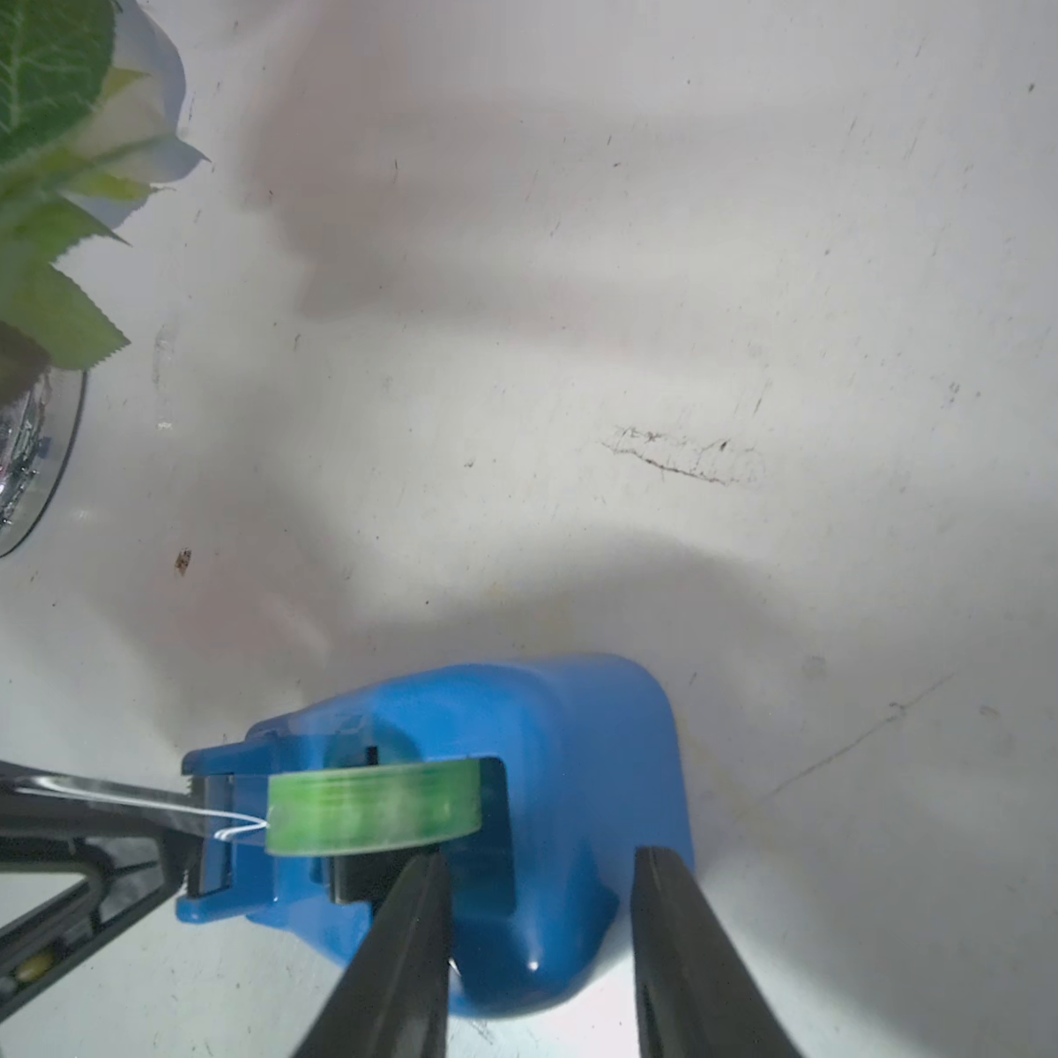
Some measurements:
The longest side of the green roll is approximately 0.033m.
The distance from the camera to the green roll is 0.089m.
